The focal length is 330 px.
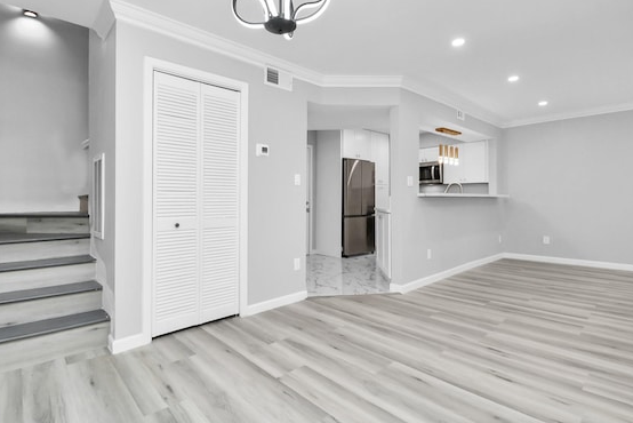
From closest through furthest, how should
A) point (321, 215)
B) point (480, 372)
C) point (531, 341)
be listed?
point (480, 372), point (531, 341), point (321, 215)

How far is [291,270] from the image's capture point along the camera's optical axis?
140 inches

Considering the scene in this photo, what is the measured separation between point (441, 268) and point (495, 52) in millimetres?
2764

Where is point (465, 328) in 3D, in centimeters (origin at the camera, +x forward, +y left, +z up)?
(296, -127, -100)

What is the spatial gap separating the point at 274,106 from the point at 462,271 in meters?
3.80

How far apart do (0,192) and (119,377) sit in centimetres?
301

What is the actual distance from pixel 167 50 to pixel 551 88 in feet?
15.3

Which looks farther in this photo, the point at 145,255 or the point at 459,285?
the point at 459,285

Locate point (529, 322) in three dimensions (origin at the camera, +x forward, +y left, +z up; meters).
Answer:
(3.13, -1.91, -1.00)

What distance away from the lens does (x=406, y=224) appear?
13.4ft

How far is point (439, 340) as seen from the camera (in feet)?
8.90

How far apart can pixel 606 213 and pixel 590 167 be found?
30.1 inches

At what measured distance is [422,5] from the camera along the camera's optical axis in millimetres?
2422

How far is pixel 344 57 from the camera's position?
329 centimetres

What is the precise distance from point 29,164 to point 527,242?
7764 mm

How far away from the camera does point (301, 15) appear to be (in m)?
2.57

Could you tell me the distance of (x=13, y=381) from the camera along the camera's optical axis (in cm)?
193

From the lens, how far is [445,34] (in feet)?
9.49

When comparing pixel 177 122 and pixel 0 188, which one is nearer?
pixel 177 122

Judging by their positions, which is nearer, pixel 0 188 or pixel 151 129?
pixel 151 129

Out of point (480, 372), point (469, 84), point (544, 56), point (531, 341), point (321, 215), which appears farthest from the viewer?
point (321, 215)

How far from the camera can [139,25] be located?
93.7 inches

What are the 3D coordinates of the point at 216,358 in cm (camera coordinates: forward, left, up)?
(230, 70, -102)
